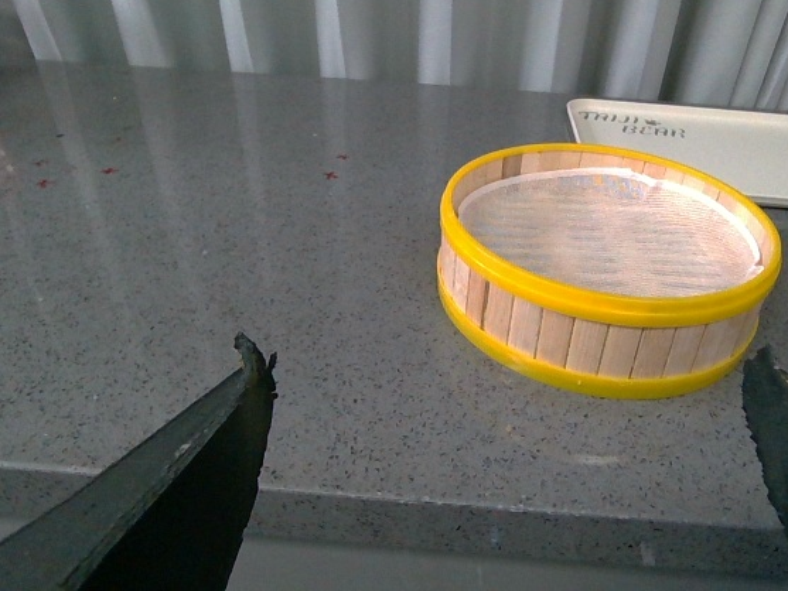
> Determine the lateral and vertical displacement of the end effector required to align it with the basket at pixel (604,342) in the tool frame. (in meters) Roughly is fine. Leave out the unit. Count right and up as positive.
(0.07, -0.12)
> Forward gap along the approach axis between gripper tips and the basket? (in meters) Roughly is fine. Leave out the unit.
0.16
